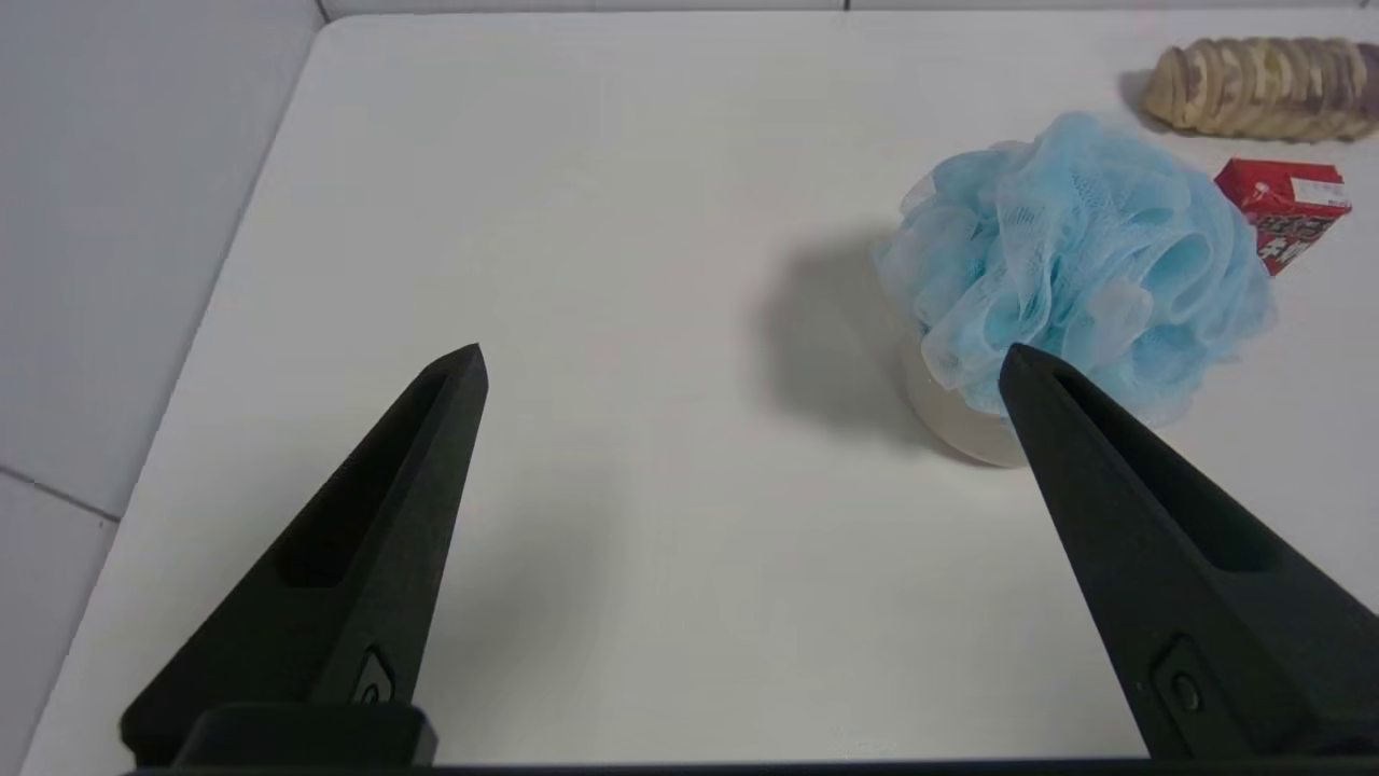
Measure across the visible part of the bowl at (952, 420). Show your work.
Physical size ~ 8.3 cm
Edge pixels: (898, 351), (1006, 468)
Apparent size = sqrt((1006 - 898)**2 + (468 - 351)**2) = 159 px
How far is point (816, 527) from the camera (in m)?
0.330
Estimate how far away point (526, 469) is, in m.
0.347
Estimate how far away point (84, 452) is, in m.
0.318
